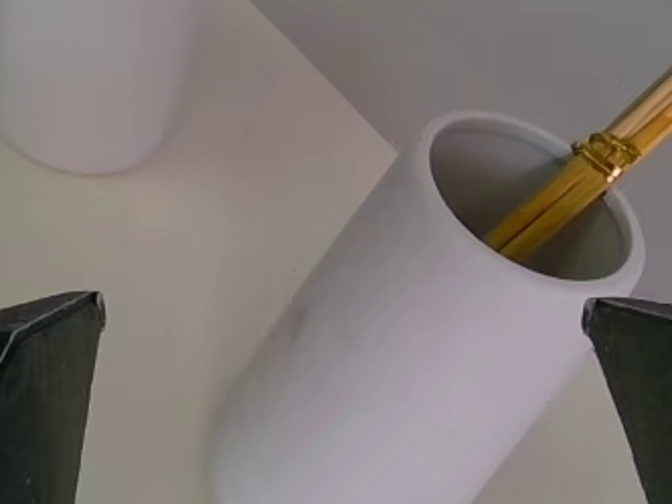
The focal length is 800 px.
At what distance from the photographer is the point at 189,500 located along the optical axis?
0.824 ft

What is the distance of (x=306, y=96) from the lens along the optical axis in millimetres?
415

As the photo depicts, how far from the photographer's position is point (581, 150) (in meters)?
0.195

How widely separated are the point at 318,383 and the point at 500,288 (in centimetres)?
5.9

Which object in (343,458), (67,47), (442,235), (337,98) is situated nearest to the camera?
(442,235)

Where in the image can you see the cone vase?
[393, 401]

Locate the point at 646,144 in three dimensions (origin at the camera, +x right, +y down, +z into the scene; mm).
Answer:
(71, -25, 189)

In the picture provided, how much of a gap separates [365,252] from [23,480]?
0.124 metres

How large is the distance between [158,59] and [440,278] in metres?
0.172

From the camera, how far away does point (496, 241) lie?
205mm

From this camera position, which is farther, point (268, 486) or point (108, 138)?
point (108, 138)

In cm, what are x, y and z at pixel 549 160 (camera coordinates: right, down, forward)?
(5.2, -2.3, 20.1)

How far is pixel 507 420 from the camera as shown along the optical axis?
0.653ft

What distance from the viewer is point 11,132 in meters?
0.315

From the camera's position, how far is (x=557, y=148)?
7.87 inches

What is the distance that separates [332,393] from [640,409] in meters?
0.114

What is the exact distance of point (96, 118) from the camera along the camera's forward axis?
30.4 centimetres

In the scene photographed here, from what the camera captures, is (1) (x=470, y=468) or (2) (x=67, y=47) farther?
(2) (x=67, y=47)
